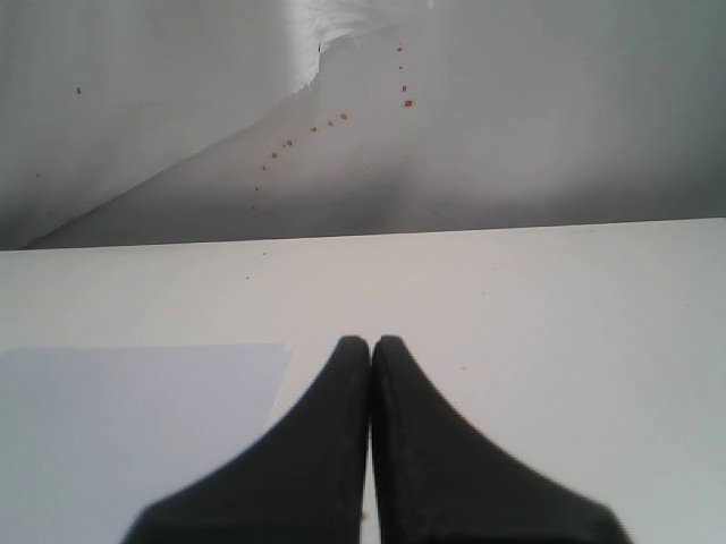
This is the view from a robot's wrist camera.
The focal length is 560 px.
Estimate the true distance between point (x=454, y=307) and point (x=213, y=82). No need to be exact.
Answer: 38 cm
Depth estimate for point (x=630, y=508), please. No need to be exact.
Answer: 36 cm
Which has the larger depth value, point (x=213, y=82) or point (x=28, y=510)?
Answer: point (x=213, y=82)
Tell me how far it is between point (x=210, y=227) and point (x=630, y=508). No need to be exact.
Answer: 61 cm
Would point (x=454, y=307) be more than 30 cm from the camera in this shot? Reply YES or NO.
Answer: YES
